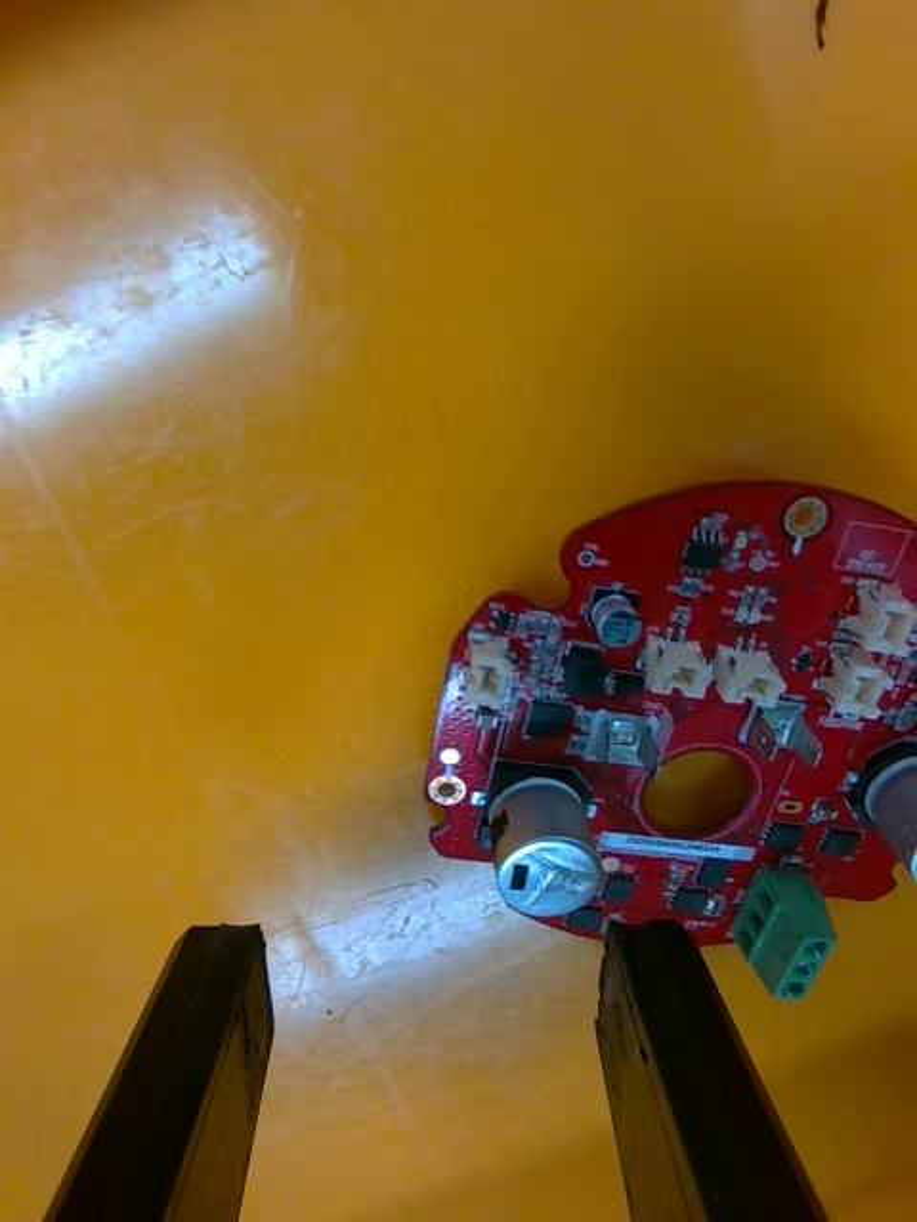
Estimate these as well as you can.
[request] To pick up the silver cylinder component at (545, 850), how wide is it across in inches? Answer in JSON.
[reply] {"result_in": 0.6}
